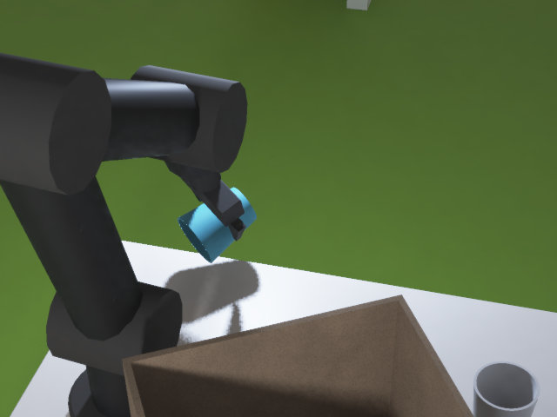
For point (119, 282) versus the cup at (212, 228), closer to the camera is point (119, 282).
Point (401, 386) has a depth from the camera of 113.6 centimetres.
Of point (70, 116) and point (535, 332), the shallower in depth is point (70, 116).
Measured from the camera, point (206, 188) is 131.3 centimetres away.
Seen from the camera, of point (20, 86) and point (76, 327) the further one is point (76, 327).
